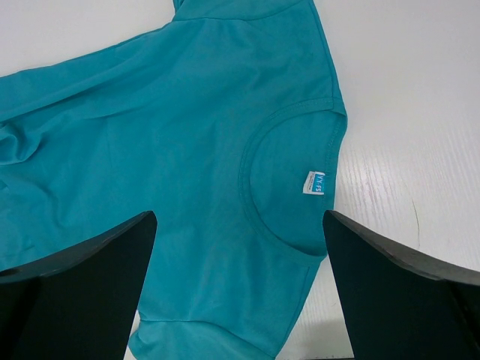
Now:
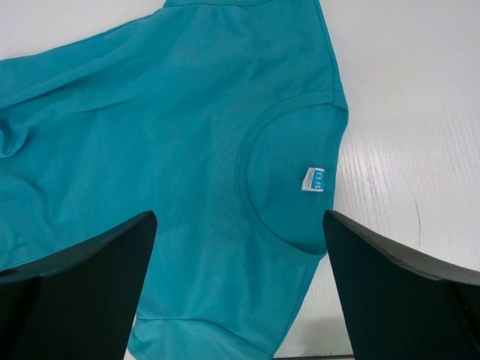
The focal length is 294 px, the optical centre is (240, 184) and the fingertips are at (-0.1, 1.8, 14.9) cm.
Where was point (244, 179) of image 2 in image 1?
[247, 183]
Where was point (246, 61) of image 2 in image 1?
[249, 71]
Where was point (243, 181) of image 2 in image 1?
[246, 185]
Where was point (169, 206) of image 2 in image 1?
[174, 209]
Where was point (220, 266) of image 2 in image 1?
[223, 268]
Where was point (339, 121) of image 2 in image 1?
[338, 127]
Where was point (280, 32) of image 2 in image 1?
[282, 44]
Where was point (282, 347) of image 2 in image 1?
[284, 350]
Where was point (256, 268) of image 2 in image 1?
[258, 270]
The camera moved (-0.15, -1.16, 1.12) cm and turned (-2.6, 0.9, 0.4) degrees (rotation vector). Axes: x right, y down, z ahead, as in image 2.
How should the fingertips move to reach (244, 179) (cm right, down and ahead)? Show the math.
Match in image 1: (247, 183)
Lens distortion: small
Without the rotation = (247, 183) rotated by (2.6, -0.9, -0.4) degrees = (242, 170)
Parallax in y = 170 - 179 = -9 px, too small to triangulate
Estimated depth ≈ 33.6 cm
Right of the camera = (x - centre x) · depth / focal length = (244 - 240) · 33.6 / 294 = 0.5 cm
Down from the camera = (y - centre y) · depth / focal length = (179 - 184) · 33.6 / 294 = -0.6 cm
From the fingertips = (right, down, depth) - fingertips = (0.5, -0.6, 33.6) - (-0.1, 1.8, 14.9) = (0.6, -2.4, 18.7) cm
Between the fingers? no
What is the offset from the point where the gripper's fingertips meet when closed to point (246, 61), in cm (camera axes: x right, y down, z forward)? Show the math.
Match in image 1: (249, 71)
Lens distortion: small
Without the rotation = (249, 71) rotated by (2.6, -0.9, -0.4) degrees = (244, 55)
Parallax in y = 55 - 61 = -6 px, too small to triangulate
Estimated depth ≈ 32.9 cm
Right of the camera = (x - centre x) · depth / focal length = (246 - 240) · 32.9 / 294 = 0.7 cm
Down from the camera = (y - centre y) · depth / focal length = (61 - 184) · 32.9 / 294 = -13.8 cm
From the fingertips = (right, down, depth) - fingertips = (0.7, -13.8, 32.9) - (-0.1, 1.8, 14.9) = (0.8, -15.6, 18.0) cm
Between the fingers? no
